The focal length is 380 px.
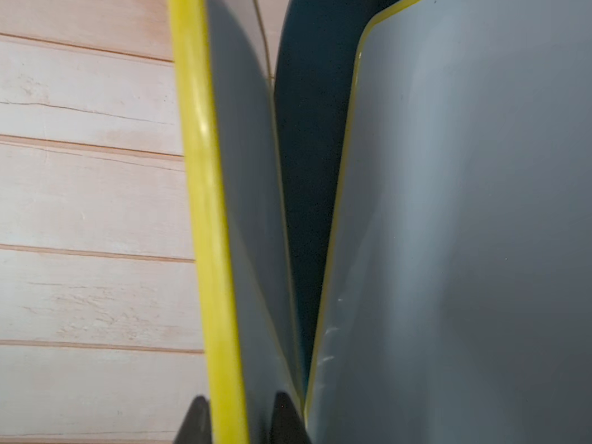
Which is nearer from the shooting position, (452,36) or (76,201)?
(452,36)

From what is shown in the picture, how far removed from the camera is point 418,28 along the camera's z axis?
0.707ft

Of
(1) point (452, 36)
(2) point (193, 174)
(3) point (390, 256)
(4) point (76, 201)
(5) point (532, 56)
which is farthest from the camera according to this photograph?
(4) point (76, 201)

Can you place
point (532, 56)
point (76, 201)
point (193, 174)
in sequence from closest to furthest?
point (193, 174) → point (532, 56) → point (76, 201)

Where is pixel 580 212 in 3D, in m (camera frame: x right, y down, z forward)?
(0.094, -0.004, 0.141)

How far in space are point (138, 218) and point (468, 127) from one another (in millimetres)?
224

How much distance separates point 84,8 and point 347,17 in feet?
0.61

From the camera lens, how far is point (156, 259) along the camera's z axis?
0.934 ft

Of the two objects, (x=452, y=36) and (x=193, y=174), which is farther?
(x=452, y=36)

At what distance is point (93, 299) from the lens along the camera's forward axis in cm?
27.4

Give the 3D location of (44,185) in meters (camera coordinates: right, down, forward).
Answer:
(-0.187, -0.025, 0.253)

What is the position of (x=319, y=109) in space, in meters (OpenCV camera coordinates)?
(0.015, -0.078, 0.276)

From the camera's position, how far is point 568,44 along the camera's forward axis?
144 mm

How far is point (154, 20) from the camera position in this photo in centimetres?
26.1

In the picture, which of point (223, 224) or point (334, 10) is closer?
point (223, 224)

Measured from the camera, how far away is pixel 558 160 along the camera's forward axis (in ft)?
0.48

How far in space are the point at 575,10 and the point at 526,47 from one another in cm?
1.7

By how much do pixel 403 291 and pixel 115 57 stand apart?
0.803ft

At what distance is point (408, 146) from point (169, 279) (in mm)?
196

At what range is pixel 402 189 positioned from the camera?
223 mm

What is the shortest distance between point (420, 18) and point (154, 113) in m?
0.19

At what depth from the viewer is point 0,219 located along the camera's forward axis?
0.811ft

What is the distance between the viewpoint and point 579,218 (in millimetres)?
141
